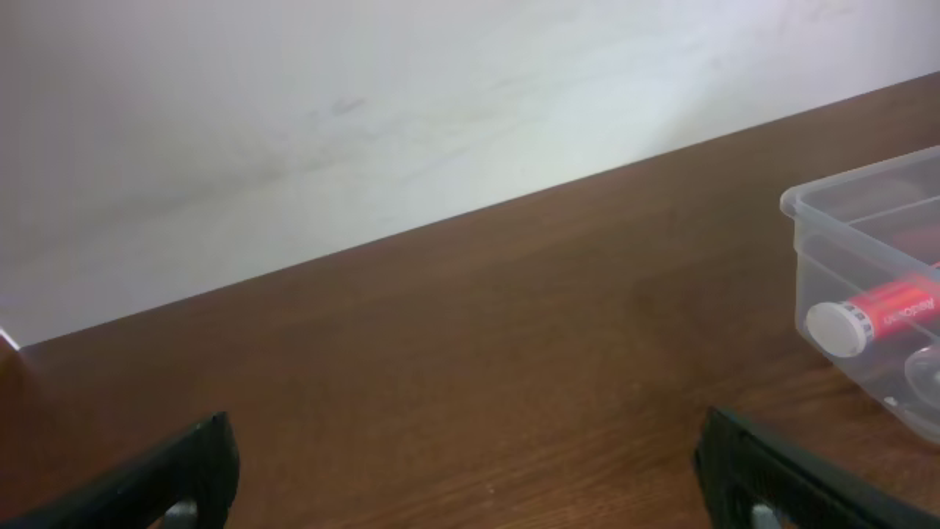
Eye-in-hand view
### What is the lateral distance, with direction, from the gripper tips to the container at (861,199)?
0.234 metres to the right

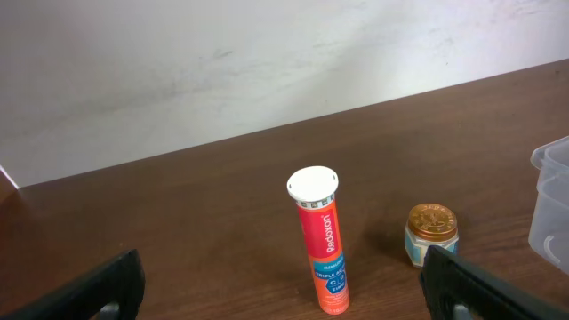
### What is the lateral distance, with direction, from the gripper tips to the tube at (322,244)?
0.025 metres to the right

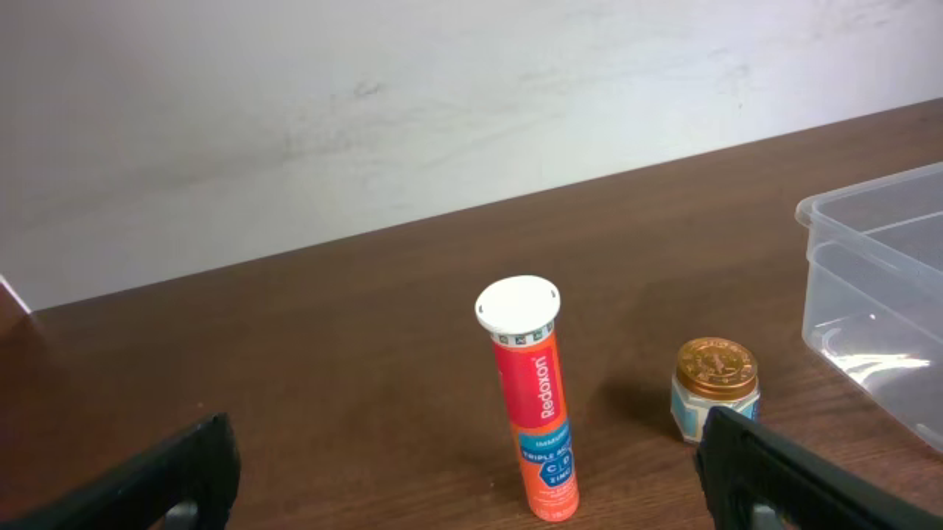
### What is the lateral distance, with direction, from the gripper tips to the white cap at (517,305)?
0.017 metres to the right

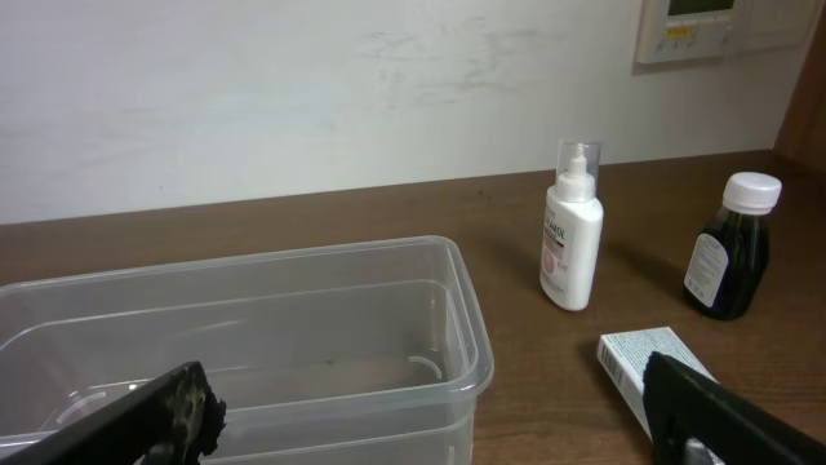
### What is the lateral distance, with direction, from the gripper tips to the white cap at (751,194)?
0.237 metres to the right

